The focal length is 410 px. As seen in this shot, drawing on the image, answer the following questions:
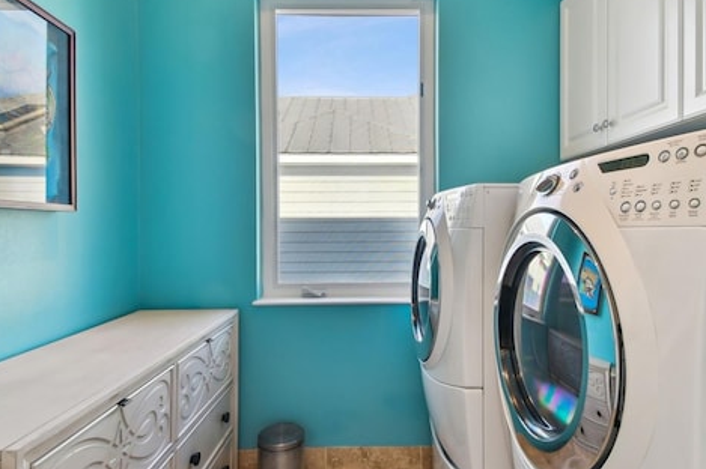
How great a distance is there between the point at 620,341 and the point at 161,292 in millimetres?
1834

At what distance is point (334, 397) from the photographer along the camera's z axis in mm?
1933

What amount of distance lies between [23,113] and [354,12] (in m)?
1.41

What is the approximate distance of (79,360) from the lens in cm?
117

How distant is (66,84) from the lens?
1417 mm

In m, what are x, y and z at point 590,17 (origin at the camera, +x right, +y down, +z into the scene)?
(0.96, -0.88, 1.57)

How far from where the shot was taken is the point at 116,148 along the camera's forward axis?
177 centimetres

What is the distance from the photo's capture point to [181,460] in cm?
132

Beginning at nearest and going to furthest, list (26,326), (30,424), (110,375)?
1. (30,424)
2. (110,375)
3. (26,326)

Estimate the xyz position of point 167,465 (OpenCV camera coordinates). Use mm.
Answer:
(-542, 680, 1240)

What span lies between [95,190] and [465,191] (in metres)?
1.42

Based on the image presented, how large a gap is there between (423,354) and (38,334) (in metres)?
1.24

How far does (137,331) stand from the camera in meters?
1.50

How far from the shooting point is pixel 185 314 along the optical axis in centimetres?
178

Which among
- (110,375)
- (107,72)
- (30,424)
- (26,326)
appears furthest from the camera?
(107,72)

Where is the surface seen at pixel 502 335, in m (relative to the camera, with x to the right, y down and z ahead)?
(0.39, 0.26, 1.04)

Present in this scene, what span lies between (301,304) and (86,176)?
0.99m

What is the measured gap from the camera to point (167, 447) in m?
1.24

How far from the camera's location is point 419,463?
1912mm

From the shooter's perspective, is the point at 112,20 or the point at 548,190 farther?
the point at 112,20

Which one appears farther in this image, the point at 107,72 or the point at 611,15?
the point at 107,72

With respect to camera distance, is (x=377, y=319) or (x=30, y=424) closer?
(x=30, y=424)

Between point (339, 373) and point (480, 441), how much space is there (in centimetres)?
86
